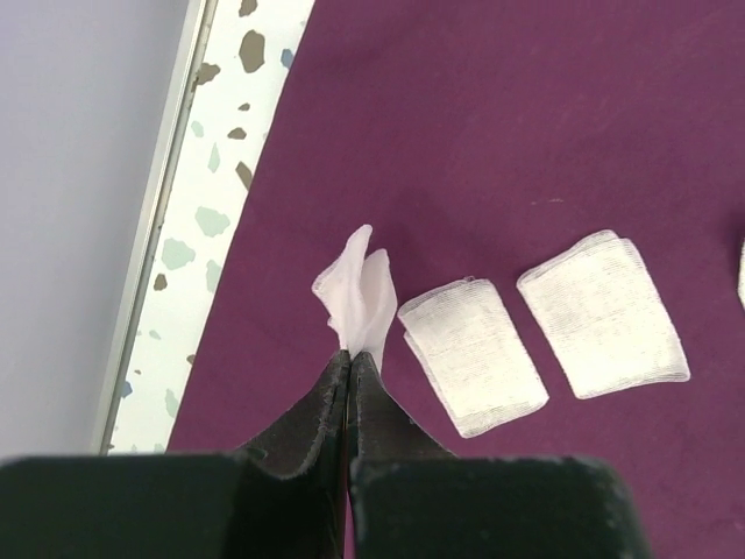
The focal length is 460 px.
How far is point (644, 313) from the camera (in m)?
0.191
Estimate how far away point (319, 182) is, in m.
0.223
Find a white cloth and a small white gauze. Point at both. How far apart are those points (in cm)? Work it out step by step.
White cloth: pixel (355, 290), depth ≈ 15.0 cm
Small white gauze: pixel (461, 337), depth ≈ 21.8 cm
Difference in the image plane ≈ 5.3 cm
Depth difference = 21.8 - 15.0 = 6.8 cm
Distance = sqrt(difference in the image plane^2 + depth difference^2) = sqrt(5.3^2 + 6.8^2) = 8.6 cm
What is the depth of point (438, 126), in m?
0.201
